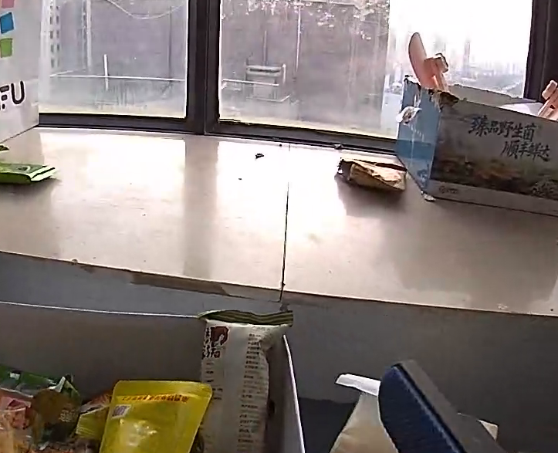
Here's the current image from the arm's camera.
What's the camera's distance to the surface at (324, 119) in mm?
I'd say 955 mm.
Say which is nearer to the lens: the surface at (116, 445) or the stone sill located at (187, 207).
Going with the surface at (116, 445).
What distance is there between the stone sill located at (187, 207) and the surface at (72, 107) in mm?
Somewhere around 554 mm.
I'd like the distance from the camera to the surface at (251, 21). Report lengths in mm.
It's roughly 877 mm from the lens.
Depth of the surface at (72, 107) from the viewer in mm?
It's roughly 954 mm from the lens.
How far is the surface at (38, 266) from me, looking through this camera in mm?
Estimated at 436 mm.
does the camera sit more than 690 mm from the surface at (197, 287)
no
